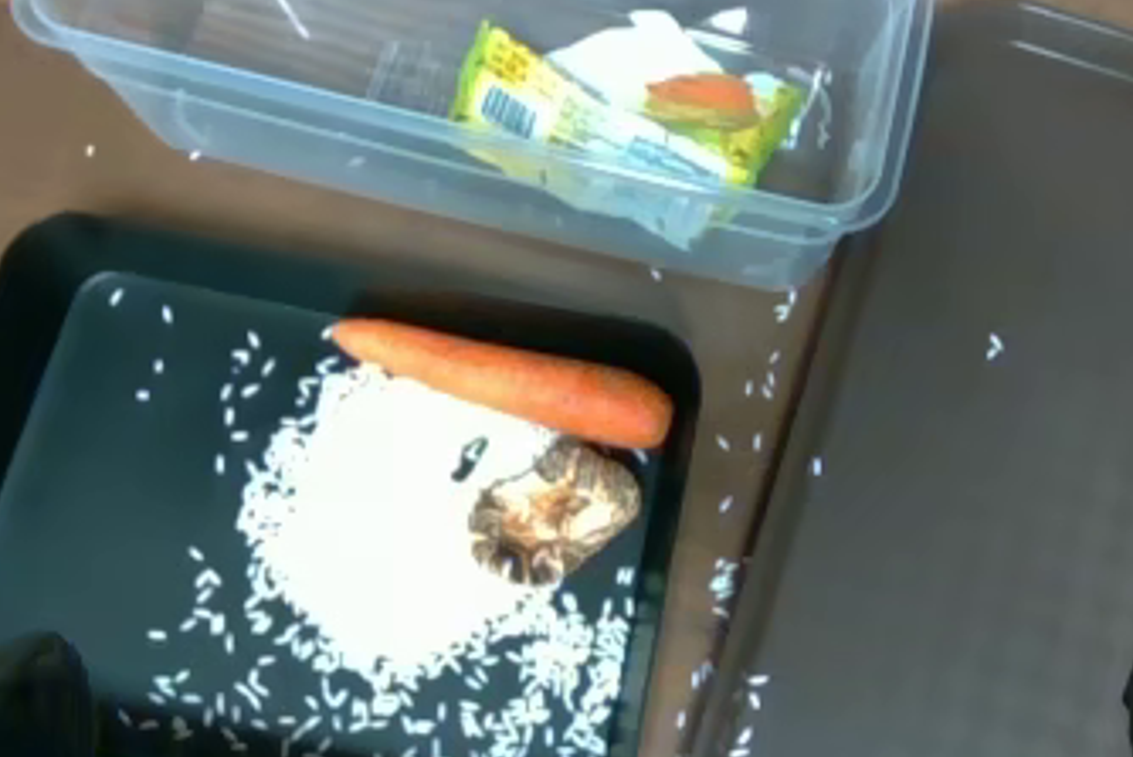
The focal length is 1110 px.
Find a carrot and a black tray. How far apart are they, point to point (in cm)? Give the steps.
Carrot: pixel (568, 395), depth ≈ 41.2 cm
Black tray: pixel (62, 500), depth ≈ 42.0 cm
Offset across the image ≈ 19.9 cm
Depth offset = 42.0 - 41.2 = 0.8 cm
Straight-line distance = √(offset across the image² + depth offset²) = √(19.9² + 0.8²) = 19.9 cm
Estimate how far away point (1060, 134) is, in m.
0.479
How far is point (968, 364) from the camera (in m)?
0.444
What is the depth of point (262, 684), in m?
0.400
